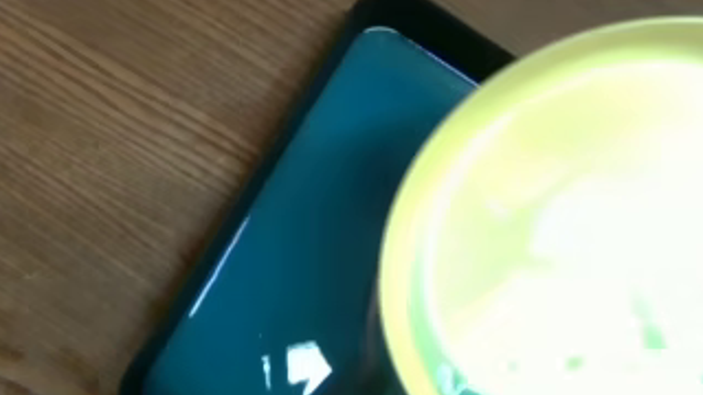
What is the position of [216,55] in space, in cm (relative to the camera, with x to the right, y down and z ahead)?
(-7.6, -7.9, 40.5)

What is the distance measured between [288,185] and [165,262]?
0.079m

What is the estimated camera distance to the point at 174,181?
1.275ft

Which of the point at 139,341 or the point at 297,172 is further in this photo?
the point at 297,172

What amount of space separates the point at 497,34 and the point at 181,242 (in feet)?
0.730

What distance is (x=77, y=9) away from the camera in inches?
15.60

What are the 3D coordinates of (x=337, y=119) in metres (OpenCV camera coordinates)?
(-0.009, -0.043, 0.406)

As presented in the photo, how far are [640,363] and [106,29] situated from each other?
1.039 ft

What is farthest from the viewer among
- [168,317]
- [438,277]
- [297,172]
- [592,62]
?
[297,172]

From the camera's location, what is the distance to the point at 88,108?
0.387 metres

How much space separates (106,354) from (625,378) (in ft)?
0.827

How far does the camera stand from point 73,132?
38.4 centimetres

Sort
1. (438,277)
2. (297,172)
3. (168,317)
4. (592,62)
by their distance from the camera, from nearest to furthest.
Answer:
(592,62), (438,277), (168,317), (297,172)

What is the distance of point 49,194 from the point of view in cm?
37.6

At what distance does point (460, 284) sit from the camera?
27.1 centimetres

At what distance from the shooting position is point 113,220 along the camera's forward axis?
0.379 m

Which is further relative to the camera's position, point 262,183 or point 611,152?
point 262,183

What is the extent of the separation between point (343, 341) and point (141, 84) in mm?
180

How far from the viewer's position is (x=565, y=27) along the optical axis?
0.446 m

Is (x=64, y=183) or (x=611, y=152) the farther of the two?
(x=64, y=183)

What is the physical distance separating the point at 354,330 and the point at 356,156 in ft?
0.317

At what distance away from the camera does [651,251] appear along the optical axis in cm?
26.8

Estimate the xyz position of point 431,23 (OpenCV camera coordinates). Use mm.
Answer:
(44, -96, 406)
